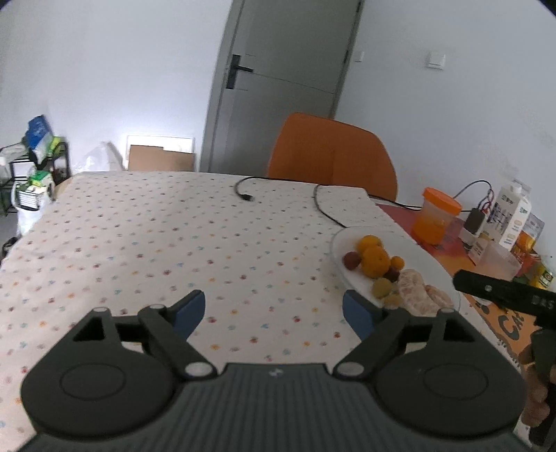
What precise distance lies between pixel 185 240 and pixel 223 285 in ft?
0.306

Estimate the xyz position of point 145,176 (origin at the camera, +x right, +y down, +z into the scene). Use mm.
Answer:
(-265, -114, 468)

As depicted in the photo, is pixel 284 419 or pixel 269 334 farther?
pixel 269 334

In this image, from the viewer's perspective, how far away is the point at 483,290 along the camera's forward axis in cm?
15.6

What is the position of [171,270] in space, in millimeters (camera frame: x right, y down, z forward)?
(-119, 42, 276)

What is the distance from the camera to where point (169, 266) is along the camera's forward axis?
0.918 ft

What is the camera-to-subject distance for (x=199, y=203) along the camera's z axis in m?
0.418

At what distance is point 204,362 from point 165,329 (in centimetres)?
2.4

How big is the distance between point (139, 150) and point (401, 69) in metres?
1.621

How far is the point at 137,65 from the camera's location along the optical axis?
3.846ft

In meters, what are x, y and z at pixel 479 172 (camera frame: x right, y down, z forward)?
(0.769, -0.228, 0.738)

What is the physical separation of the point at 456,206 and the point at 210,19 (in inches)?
64.04

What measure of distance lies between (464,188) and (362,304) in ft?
3.240

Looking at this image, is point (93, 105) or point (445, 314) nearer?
point (445, 314)

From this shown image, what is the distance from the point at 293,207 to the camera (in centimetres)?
48.4

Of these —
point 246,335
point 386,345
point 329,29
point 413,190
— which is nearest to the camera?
point 386,345

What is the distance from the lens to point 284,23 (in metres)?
1.253

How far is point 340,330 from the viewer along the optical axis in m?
0.257

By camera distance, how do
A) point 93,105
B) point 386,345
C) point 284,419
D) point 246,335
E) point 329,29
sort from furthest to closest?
point 329,29
point 93,105
point 246,335
point 386,345
point 284,419

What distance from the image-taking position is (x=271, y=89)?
1.501 m

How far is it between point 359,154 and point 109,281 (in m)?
0.818

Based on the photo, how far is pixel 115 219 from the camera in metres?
0.328

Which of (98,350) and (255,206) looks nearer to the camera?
(98,350)
